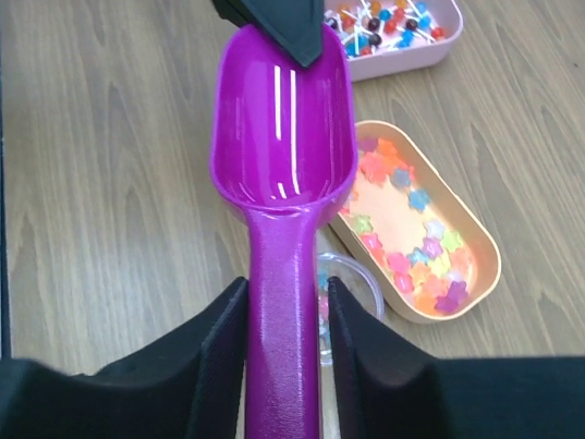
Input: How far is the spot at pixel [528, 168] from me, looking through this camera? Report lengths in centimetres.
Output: approx. 44.5 centimetres
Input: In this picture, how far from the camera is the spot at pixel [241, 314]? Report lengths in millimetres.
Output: approx. 123 millimetres
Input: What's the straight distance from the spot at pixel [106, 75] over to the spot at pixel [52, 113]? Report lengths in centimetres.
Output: approx. 6.6 centimetres
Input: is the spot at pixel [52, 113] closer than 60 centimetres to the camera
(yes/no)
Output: yes
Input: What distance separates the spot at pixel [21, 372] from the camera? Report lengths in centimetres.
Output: approx. 3.4 centimetres
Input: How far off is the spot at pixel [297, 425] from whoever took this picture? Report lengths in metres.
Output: approx. 0.118 metres
